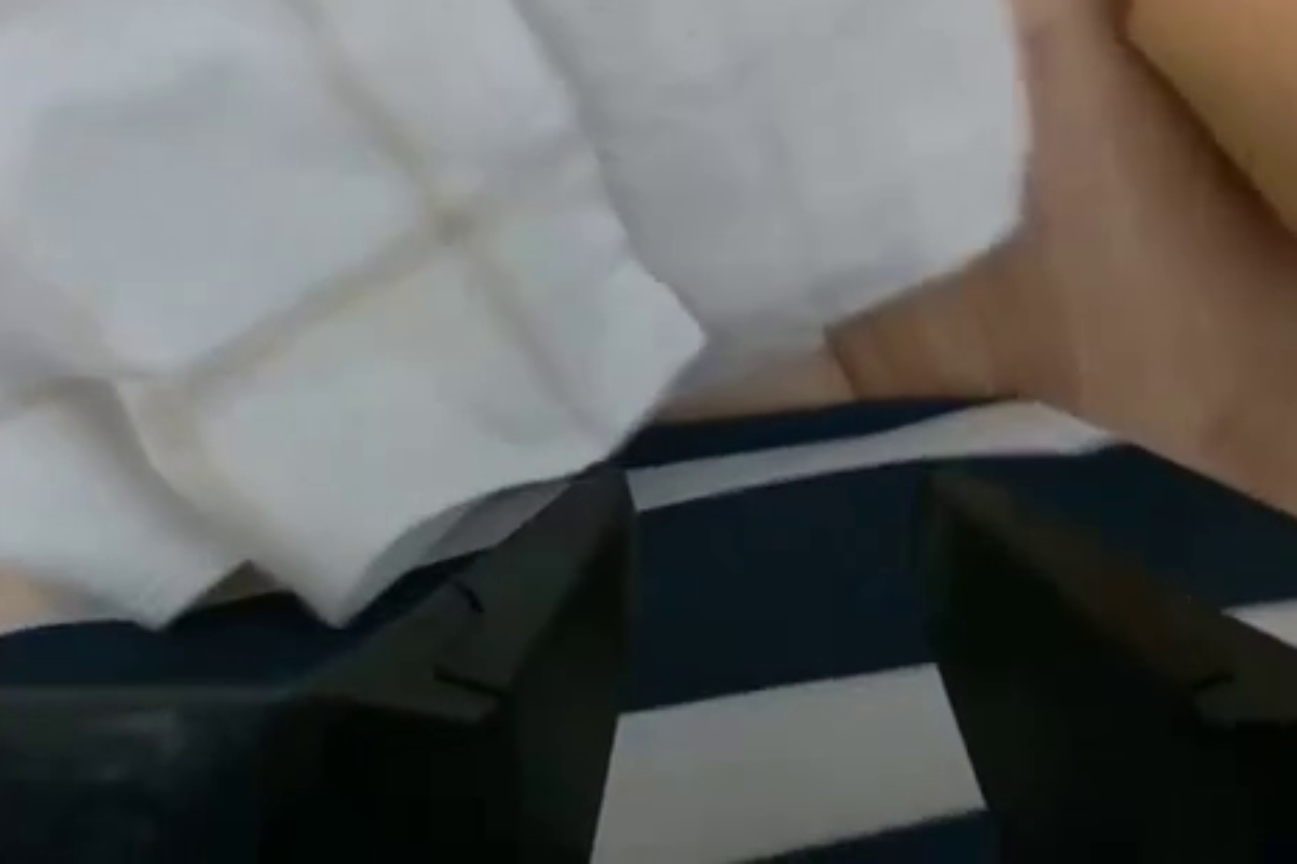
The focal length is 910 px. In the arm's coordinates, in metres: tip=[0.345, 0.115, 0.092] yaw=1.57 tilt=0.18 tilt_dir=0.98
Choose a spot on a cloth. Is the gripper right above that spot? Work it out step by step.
Cloth: at (118, 57)
Where the gripper would land: (678, 240)
Gap right in the image: about -0.098 m
Gap up in the image: about 0.043 m
Image right, in the arm's axes = (cos(yaw), sin(yaw)) = (cos(1.57), sin(1.57)) = (0.001, 1.000)
Image up, in the arm's axes = (-sin(yaw), cos(yaw)) = (-1.000, 0.001)
Move = gap right * image right + gap up * image up = -0.098 * (0.001, 1.000) + 0.043 * (-1.000, 0.001) = (-0.043, -0.098) m
New position = tip + move = (0.345, 0.115) + (-0.043, -0.098) = (0.302, 0.017) m
Length of the move = sqrt((-0.043)^2 + (-0.098)^2) = 0.107 m
Lined up (within 0.02 m)? 0.107 >= 0.02, so no
